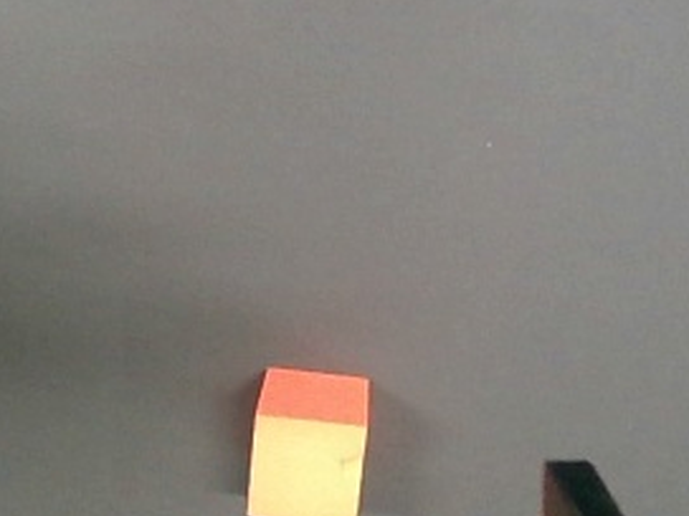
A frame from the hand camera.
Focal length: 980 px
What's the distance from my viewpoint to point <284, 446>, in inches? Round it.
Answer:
Roughly 21 inches.
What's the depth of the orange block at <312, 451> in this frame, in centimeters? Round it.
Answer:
Roughly 53 centimeters.
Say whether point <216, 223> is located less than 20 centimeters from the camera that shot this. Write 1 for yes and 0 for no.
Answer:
0
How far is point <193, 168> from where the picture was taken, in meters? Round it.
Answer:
Roughly 0.55 meters.
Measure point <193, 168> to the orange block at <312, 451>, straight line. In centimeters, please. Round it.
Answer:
Roughly 17 centimeters.
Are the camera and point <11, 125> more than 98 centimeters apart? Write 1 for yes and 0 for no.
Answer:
0
